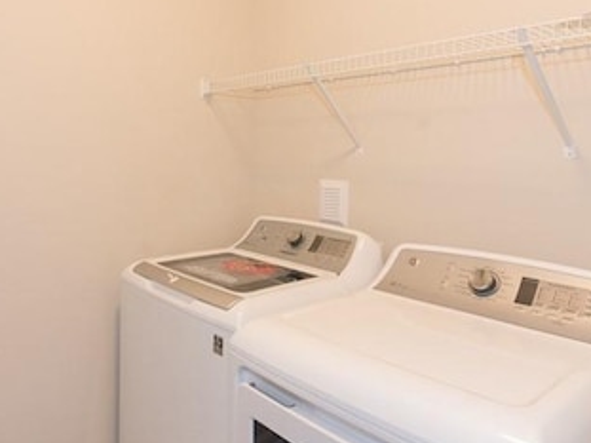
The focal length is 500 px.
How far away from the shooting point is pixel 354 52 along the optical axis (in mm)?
1829

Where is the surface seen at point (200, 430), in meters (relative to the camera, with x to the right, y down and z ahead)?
(-0.26, 0.54, 1.29)

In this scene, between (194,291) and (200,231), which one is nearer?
(194,291)

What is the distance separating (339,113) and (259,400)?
3.49 feet

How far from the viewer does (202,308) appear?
1.27m

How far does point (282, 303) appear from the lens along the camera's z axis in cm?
130

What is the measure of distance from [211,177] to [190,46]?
21.0 inches

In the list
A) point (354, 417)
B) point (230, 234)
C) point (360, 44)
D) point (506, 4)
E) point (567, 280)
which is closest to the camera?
point (354, 417)

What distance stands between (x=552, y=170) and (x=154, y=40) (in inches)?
54.1

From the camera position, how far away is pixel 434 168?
5.43 feet

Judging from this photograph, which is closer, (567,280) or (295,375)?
(295,375)

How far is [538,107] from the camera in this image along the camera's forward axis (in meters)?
1.43

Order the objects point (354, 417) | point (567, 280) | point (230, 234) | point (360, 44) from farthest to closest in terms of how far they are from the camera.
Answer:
1. point (230, 234)
2. point (360, 44)
3. point (567, 280)
4. point (354, 417)

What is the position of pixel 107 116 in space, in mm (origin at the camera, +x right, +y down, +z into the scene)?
(-675, -373, 1678)

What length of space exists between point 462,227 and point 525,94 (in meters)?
0.42

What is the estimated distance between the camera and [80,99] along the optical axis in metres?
1.60

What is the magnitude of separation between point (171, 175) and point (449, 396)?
1372mm

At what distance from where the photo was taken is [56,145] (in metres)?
1.55

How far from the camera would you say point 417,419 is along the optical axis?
0.81 meters

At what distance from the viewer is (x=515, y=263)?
1.29m

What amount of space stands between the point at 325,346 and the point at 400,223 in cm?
84

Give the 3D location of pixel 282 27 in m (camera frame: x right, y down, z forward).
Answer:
(-0.07, -0.82, 2.07)

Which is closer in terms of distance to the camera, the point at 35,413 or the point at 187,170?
the point at 35,413
